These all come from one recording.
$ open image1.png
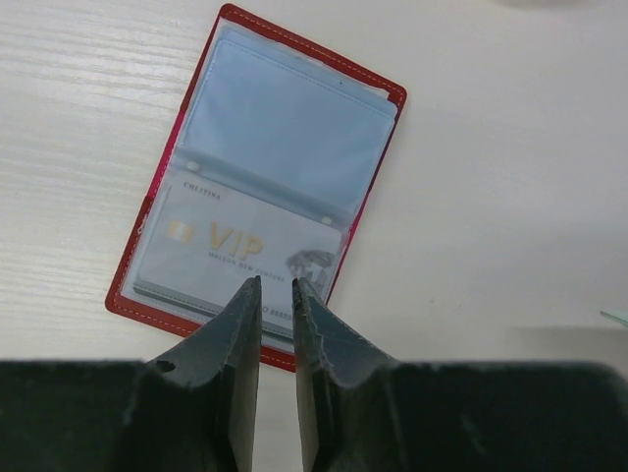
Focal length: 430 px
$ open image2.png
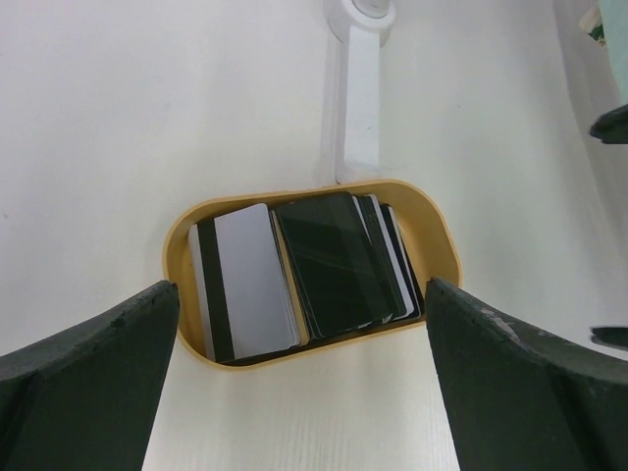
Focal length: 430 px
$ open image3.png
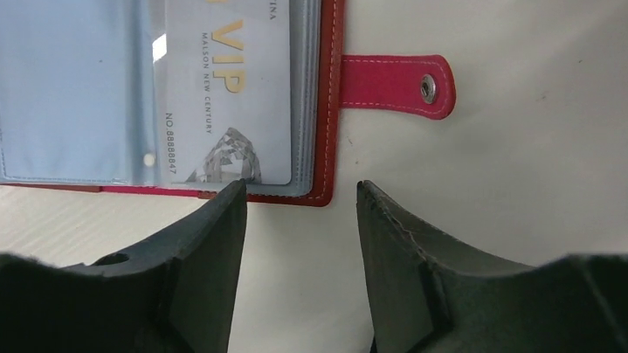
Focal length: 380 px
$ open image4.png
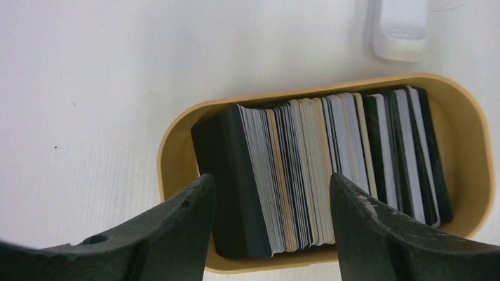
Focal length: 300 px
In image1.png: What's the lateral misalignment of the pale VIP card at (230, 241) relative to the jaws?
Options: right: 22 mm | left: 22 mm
left: 22 mm
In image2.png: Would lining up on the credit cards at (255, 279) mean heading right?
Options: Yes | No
No
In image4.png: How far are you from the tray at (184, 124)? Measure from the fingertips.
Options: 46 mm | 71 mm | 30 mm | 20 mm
71 mm
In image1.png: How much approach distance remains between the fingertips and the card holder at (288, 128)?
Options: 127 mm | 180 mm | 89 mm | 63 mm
89 mm
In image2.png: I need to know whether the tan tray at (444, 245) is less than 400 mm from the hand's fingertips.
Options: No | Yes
Yes
